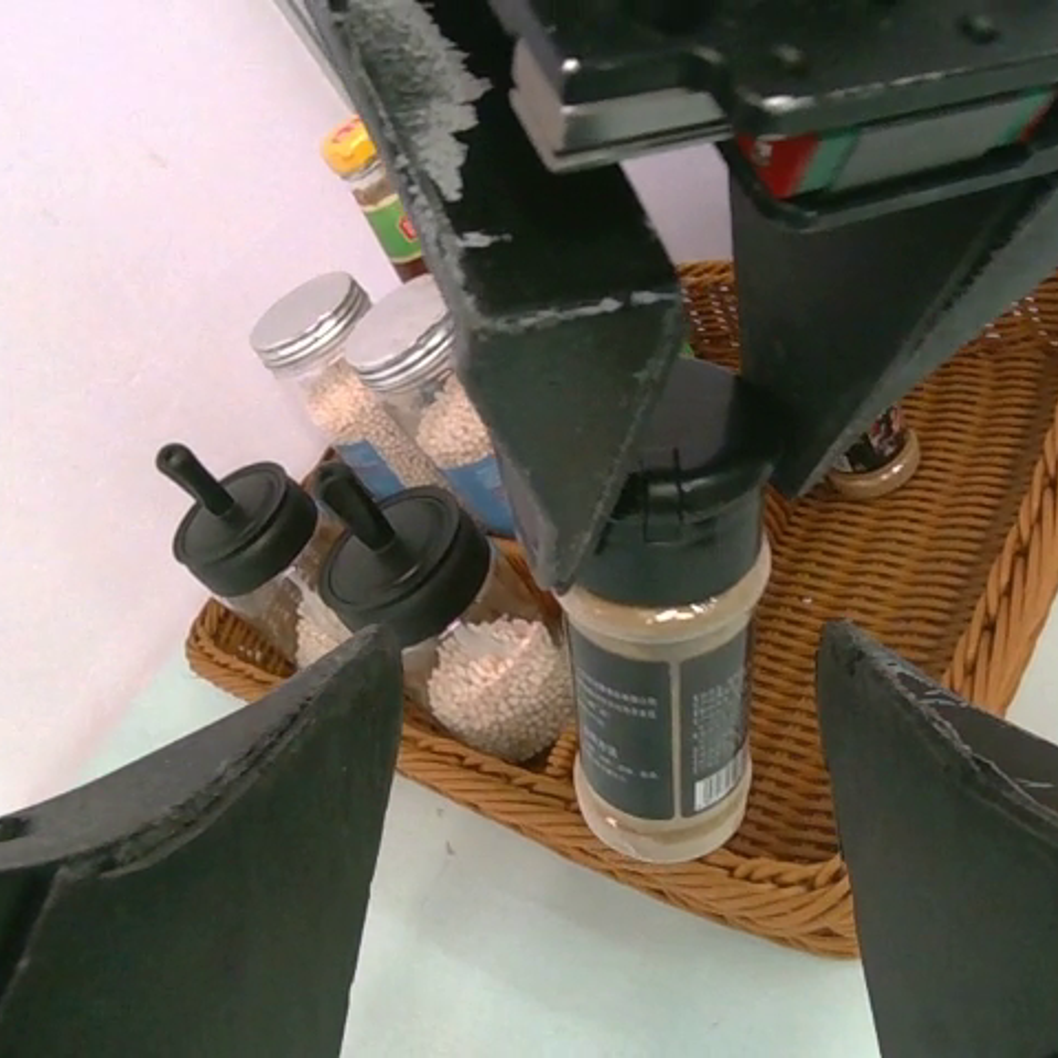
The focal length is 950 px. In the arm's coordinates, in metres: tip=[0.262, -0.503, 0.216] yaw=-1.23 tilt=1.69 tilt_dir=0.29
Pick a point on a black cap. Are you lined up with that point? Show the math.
Black cap: at (682, 534)
Where the gripper would land if it went straight down: (610, 644)
Error right in the image ≈ 0.016 m
Error up in the image ≈ 0.011 m
Image right, in the arm's axes = (cos(yaw), sin(yaw)) = (cos(-1.23), sin(-1.23)) = (0.334, -0.942)
Image up, in the arm's axes = (-sin(yaw), cos(yaw)) = (0.942, 0.334)
Move = error right * image right + error up * image up = 0.016 * (0.334, -0.942) + 0.011 * (0.942, 0.334) = (0.016, -0.011) m
New position = tip + move = (0.262, -0.503) + (0.016, -0.011) = (0.278, -0.514) m
Length of the move = sqrt(0.016^2 + (-0.011)^2) = 0.019 m
Lined up (within 0.02 m)? 0.019 < 0.02, so yes
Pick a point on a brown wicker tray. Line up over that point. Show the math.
Brown wicker tray: at (929, 563)
Where the gripper would land if it went straight down: (610, 644)
Error right in the image ≈ 0.045 m
Error up in the image ≈ 0.166 m
Image right, in the arm's axes = (cos(yaw), sin(yaw)) = (cos(-1.23), sin(-1.23)) = (0.334, -0.942)
Image up, in the arm's axes = (-sin(yaw), cos(yaw)) = (0.942, 0.334)
Move = error right * image right + error up * image up = 0.045 * (0.334, -0.942) + 0.166 * (0.942, 0.334) = (0.171, 0.013) m
New position = tip + move = (0.262, -0.503) + (0.171, 0.013) = (0.433, -0.490) m
Length of the move = sqrt(0.171^2 + 0.013^2) = 0.171 m
Lined up before the move (within 0.02 m)? 0.171 >= 0.02, so no
